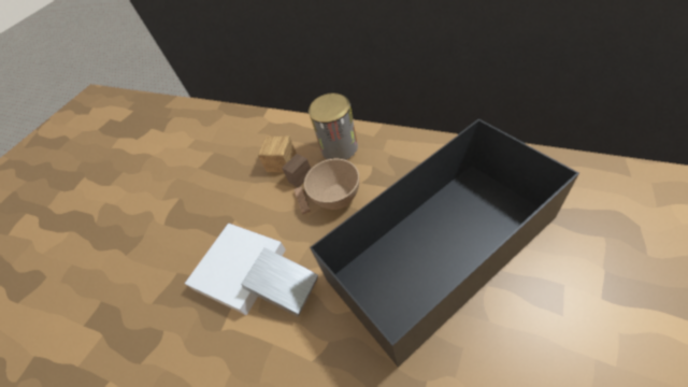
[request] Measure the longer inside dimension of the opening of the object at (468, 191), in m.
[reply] approx. 0.319 meters
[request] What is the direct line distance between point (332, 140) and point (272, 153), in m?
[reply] approx. 0.117 meters
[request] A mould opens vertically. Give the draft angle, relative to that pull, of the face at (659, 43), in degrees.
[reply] approx. 0°
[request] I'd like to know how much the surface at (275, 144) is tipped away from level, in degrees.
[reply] approx. 0°
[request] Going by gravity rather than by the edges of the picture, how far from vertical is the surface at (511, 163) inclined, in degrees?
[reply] approx. 0°
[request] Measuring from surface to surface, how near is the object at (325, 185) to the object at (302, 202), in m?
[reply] approx. 0.017 meters
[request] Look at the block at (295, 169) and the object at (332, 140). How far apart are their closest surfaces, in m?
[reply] approx. 0.040 meters
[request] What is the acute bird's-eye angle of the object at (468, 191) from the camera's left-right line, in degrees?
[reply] approx. 38°
